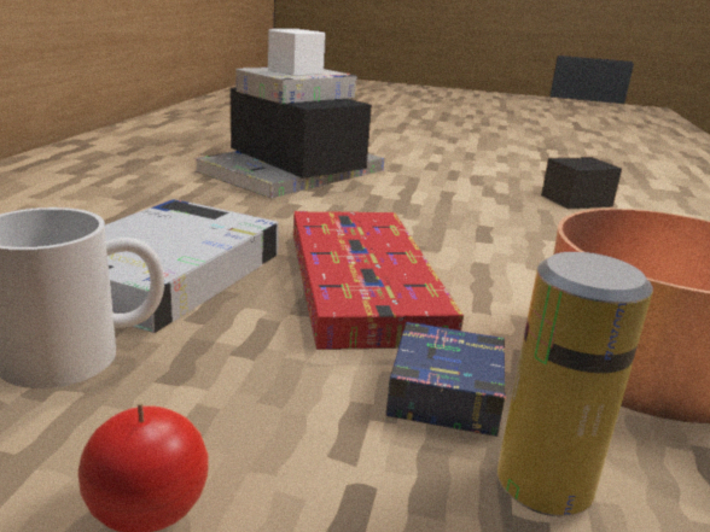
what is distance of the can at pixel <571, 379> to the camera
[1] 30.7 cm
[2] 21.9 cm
[1]
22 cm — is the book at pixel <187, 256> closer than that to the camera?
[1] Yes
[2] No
[2]
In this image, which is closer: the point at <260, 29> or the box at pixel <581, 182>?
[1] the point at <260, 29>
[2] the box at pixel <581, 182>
[2]
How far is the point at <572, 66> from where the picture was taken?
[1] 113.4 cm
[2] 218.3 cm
[2]
